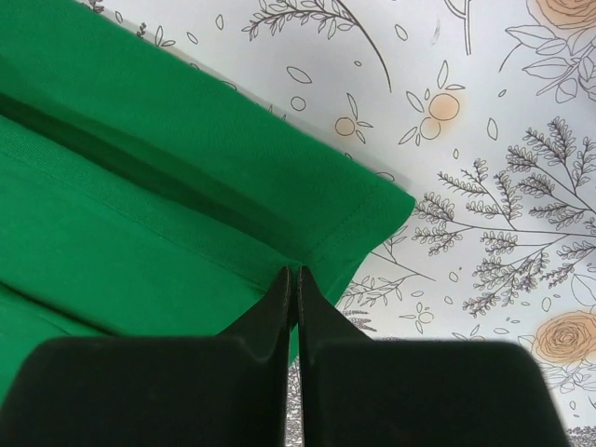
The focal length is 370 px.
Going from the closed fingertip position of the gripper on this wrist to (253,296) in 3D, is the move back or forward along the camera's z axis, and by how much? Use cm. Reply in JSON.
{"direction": "forward", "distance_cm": 4.0}

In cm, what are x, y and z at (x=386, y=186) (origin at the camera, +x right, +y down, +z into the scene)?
(4.0, -1.9, 16.6)

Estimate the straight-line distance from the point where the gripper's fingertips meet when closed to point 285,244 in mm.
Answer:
33

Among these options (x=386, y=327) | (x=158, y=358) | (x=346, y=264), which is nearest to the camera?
(x=158, y=358)

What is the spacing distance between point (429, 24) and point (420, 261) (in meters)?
0.108

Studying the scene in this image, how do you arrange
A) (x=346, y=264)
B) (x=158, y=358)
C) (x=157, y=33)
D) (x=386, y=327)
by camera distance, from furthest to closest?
1. (x=386, y=327)
2. (x=346, y=264)
3. (x=157, y=33)
4. (x=158, y=358)

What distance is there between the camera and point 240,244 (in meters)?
0.178

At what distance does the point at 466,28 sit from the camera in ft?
0.463

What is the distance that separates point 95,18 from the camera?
141mm

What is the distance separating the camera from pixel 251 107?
15.4 centimetres

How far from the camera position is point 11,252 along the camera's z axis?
0.605 ft

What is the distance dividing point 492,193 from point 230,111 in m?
0.125

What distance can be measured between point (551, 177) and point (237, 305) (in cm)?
16.4

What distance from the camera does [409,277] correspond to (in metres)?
0.193

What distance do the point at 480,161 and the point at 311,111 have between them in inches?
3.13

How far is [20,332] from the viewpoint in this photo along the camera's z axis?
203 millimetres

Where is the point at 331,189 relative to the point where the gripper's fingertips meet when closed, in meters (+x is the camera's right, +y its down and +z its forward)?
(0.016, -0.036, 0.016)

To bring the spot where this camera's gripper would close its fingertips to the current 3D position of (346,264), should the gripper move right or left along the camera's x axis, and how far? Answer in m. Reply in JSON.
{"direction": "right", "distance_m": 0.025}

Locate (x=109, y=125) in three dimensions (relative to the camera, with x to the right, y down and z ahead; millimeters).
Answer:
(-82, -44, 158)

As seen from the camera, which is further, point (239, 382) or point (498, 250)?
point (498, 250)

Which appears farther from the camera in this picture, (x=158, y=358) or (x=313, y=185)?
(x=313, y=185)

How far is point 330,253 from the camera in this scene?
0.177 metres

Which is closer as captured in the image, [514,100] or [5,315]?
[514,100]

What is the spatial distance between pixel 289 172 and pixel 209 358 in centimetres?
13.6

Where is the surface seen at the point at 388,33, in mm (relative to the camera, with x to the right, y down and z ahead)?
(36, -76, 143)

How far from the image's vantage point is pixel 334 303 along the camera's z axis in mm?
190

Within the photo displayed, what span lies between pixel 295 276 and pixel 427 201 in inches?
3.15
